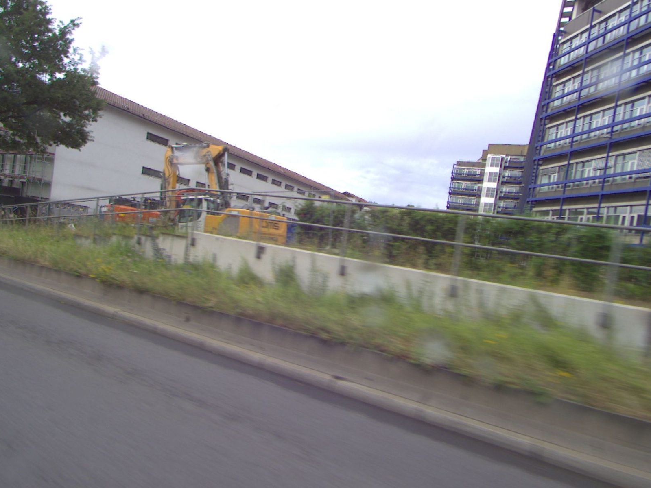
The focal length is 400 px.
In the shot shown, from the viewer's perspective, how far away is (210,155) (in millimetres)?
19793

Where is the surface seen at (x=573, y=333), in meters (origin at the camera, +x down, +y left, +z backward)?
(1.19, -3.39, -5.64)

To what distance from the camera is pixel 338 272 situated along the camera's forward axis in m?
7.55

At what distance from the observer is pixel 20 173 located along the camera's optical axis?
3417cm

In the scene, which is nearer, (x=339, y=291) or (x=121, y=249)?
(x=339, y=291)

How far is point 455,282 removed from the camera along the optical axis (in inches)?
258

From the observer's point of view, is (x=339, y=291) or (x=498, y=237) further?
(x=498, y=237)

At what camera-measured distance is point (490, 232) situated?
10865mm

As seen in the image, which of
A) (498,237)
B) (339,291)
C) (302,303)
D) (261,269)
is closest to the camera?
(302,303)

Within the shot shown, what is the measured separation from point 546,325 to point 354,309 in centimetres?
287

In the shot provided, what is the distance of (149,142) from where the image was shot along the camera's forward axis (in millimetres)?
39207

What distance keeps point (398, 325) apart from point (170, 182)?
18.9 metres

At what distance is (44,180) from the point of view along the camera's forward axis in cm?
3192

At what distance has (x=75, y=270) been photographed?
27.8 feet

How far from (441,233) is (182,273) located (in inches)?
284

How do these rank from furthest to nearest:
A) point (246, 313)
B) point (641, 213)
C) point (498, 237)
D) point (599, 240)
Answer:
point (641, 213) → point (498, 237) → point (599, 240) → point (246, 313)

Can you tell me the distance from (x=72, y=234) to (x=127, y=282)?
6.06 m

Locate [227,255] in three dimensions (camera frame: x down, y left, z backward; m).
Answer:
(0.26, 2.22, -8.93)

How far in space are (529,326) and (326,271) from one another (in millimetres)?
3638

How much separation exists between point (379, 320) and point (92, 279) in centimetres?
600

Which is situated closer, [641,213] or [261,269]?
[261,269]

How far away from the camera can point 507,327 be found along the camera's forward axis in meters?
5.99

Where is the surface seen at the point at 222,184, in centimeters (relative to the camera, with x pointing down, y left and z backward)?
(-286, 517, -1994)
